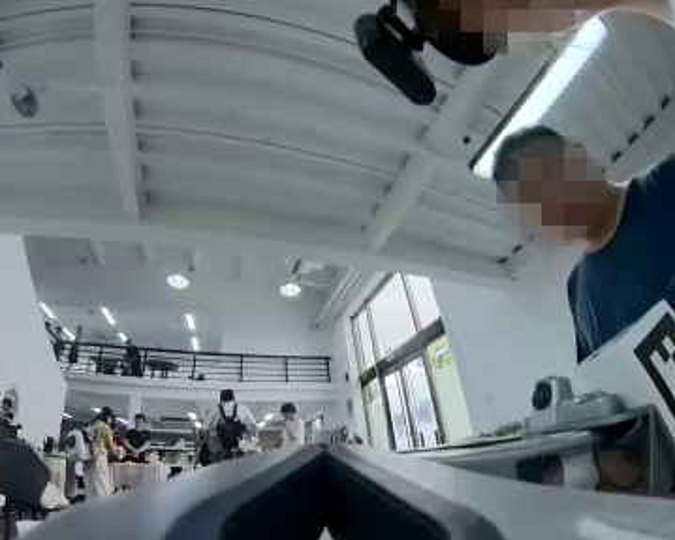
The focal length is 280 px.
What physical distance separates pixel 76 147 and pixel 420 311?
5.04m

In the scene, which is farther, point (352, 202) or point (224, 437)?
point (224, 437)

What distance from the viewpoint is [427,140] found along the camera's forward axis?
177.5 centimetres

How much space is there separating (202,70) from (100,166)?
1.01 m

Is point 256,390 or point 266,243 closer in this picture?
point 266,243

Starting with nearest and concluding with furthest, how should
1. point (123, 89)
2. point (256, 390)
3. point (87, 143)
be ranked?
point (123, 89) < point (87, 143) < point (256, 390)

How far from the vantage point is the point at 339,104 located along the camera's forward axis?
1.61m

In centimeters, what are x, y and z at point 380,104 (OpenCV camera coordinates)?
(26.9, -101.3, 163.4)

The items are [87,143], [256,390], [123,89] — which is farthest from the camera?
[256,390]

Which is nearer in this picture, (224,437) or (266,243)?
(266,243)

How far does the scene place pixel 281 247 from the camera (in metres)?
2.17

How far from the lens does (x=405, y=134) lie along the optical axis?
1.79m

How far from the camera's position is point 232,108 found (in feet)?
5.04

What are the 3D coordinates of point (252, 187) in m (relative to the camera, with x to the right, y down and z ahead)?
(-0.610, -0.616, 2.009)

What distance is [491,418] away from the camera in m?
3.00

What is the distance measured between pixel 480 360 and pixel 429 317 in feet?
4.60

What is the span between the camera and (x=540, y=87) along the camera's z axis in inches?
47.96

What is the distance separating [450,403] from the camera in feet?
12.98

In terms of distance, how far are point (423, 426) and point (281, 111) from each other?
4916 mm

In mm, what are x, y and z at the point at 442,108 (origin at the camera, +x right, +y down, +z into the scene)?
(659, -1020, 1643)

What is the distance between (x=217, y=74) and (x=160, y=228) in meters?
1.10

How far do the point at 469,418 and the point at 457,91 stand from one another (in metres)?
3.67

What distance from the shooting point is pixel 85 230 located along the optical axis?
168.4 cm
